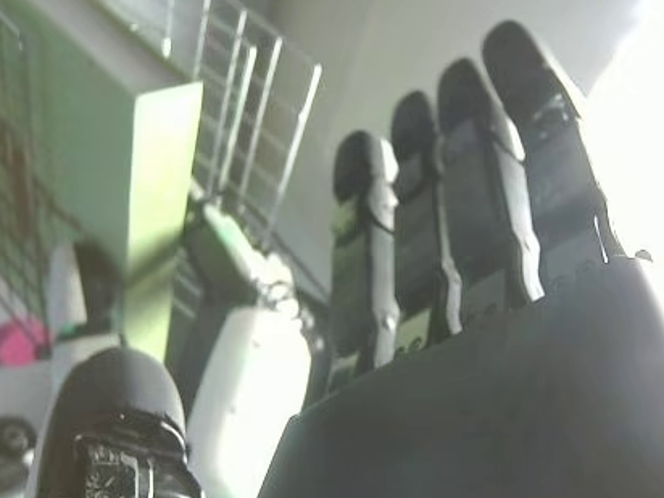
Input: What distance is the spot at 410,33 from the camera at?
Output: 40.6 cm.
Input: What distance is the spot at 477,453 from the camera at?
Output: 6.7 cm.
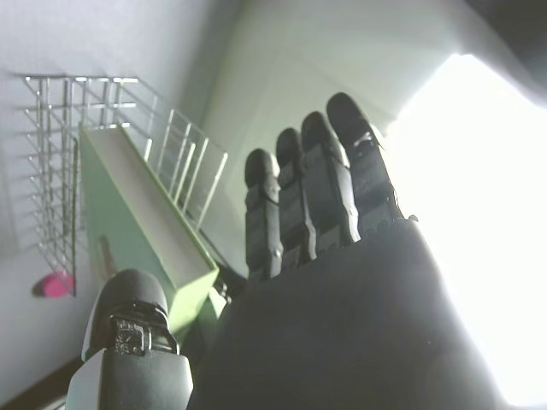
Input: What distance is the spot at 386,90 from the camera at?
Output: 35.8 cm.
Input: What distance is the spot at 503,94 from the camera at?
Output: 31.8 cm.
